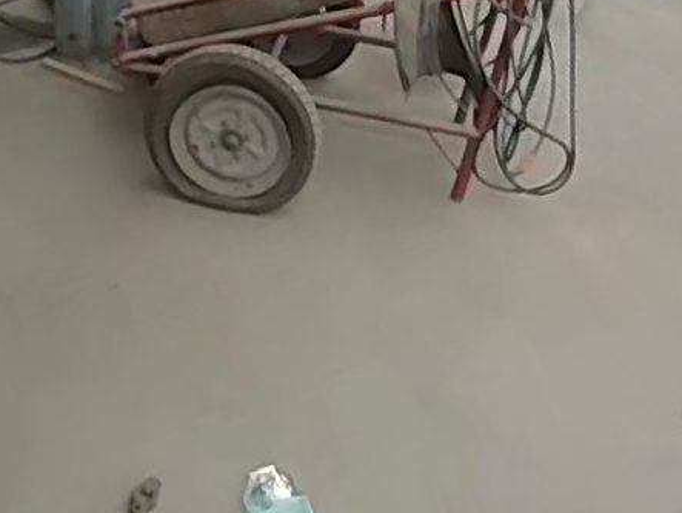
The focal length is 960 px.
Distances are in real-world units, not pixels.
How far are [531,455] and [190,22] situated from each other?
1490 mm

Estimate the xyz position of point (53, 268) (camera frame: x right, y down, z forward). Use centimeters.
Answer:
(-67.4, 2.9, 226.4)

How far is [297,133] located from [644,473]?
47.49 inches

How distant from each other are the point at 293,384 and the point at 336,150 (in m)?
0.81

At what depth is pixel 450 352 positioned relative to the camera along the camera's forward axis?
90.67 inches

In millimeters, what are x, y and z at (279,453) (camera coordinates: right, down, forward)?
(-124, 397, 1945)

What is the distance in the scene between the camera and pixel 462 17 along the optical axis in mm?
2563

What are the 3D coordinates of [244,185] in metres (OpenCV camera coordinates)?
(-0.261, -0.191, 2.597)

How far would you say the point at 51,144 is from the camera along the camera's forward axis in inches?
103.06

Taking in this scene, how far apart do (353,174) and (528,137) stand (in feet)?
1.70

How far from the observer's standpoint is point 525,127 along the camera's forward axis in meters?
2.73

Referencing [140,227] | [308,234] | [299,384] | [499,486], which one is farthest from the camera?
[308,234]

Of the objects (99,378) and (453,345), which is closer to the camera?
(99,378)

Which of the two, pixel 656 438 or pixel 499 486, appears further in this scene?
pixel 656 438

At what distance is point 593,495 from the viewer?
1932 millimetres

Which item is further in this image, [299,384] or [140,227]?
[140,227]

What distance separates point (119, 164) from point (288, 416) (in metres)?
0.96

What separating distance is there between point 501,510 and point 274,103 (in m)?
1.19

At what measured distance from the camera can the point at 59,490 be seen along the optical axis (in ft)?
5.99

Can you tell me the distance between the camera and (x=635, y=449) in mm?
2068

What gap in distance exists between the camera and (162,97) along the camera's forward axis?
2552mm

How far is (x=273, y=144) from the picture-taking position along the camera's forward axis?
2.56m

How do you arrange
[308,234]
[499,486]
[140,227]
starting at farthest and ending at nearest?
[308,234] → [140,227] → [499,486]
